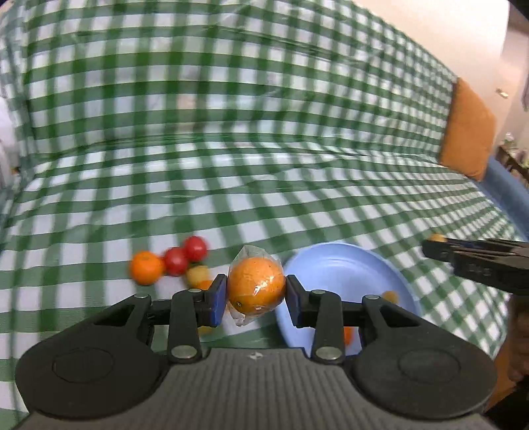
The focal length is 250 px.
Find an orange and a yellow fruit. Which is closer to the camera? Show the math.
Orange: pixel (256, 282), depth ≈ 13.5 cm
Yellow fruit: pixel (199, 274), depth ≈ 26.6 cm
Comparison: 13.5 < 26.6
Closer to the camera: orange
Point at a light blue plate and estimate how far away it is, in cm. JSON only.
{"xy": [353, 272], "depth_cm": 32.6}
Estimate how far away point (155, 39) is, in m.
0.33
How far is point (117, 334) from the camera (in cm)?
6.1
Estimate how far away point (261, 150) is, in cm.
50.4
